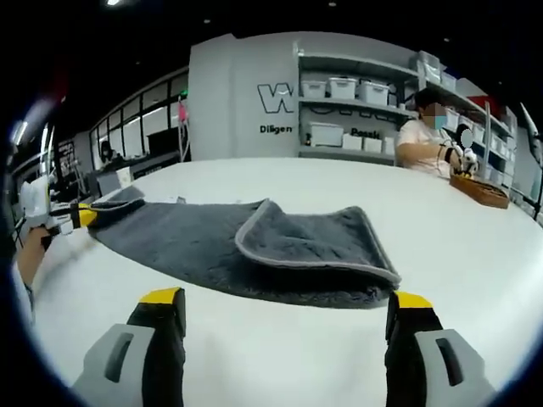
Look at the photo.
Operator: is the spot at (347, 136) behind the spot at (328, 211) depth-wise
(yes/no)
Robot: yes
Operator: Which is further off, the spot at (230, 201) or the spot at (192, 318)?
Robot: the spot at (230, 201)
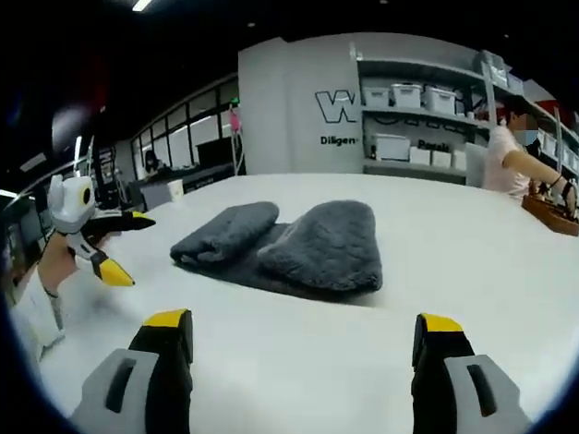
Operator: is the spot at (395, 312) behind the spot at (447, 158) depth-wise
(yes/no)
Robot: no
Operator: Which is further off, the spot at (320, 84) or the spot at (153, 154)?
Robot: the spot at (153, 154)
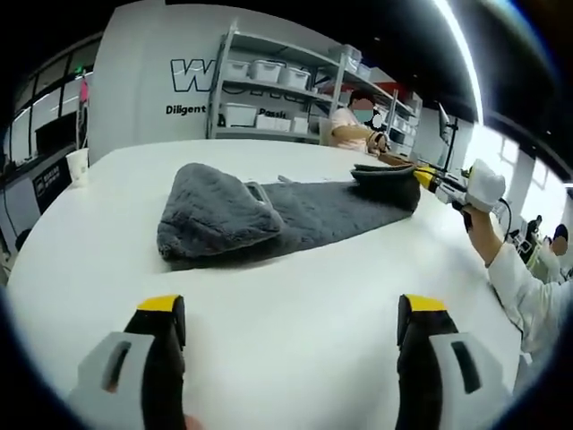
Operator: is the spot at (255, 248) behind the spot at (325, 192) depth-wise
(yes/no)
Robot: no
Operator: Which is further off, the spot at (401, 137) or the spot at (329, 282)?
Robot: the spot at (401, 137)
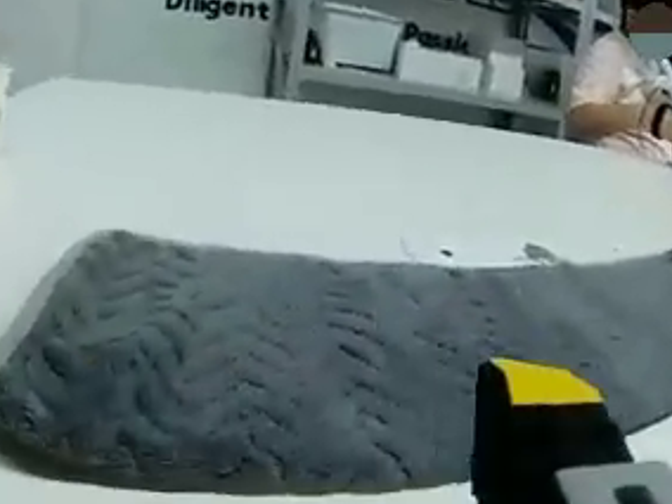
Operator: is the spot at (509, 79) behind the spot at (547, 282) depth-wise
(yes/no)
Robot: yes
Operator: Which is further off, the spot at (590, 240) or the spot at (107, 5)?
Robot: the spot at (107, 5)
